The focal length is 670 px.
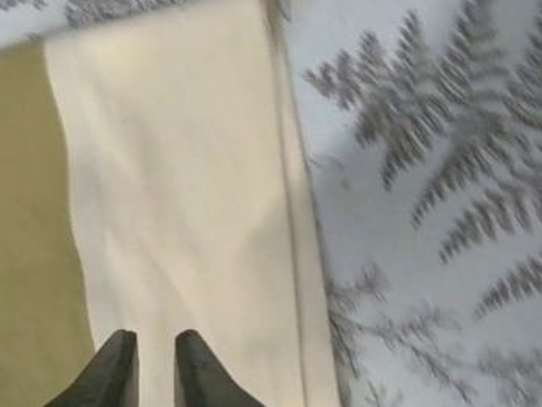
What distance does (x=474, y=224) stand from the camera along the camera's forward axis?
0.637ft

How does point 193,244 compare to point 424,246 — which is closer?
point 424,246

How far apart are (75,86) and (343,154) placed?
9.3cm

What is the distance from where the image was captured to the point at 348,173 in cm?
20.3

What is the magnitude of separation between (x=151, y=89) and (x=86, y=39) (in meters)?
0.029

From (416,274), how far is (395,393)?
37 mm

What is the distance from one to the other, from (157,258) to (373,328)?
7.3cm

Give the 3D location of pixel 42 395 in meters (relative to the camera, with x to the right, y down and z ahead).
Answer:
(-0.086, 0.073, 0.241)

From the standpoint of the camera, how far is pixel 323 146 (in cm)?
20.4

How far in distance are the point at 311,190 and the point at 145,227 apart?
5.8 centimetres

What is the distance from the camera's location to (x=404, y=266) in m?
0.201

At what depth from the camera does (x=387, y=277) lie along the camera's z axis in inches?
7.96

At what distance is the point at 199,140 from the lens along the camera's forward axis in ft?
0.705

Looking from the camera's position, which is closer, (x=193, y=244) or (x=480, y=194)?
(x=480, y=194)

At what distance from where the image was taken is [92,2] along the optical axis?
222 millimetres

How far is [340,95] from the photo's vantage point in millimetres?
201

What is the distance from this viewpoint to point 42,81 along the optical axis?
0.748 feet

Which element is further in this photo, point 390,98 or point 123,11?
point 123,11

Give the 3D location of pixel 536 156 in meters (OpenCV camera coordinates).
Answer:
(0.067, -0.012, 0.188)

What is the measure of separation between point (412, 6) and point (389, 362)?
100 mm

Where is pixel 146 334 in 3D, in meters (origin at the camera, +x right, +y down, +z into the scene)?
(-0.043, 0.045, 0.227)
